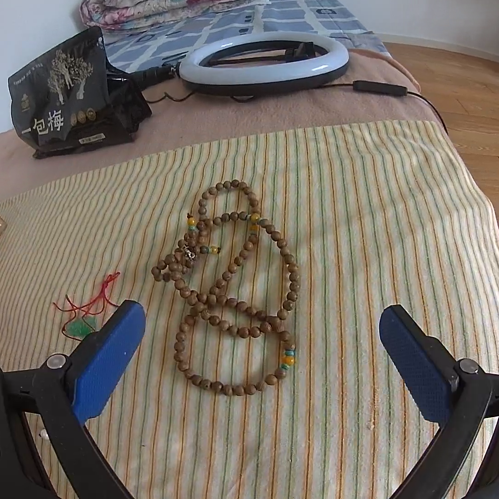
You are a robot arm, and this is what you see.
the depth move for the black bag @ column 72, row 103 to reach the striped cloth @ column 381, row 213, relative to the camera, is closer
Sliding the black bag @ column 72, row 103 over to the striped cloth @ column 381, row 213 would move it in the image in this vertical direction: down.
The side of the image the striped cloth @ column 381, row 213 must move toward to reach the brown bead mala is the left.
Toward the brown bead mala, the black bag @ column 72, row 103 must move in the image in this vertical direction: down.
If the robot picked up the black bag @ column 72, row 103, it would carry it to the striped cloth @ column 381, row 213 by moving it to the right in the frame.
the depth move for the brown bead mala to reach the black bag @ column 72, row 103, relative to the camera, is farther
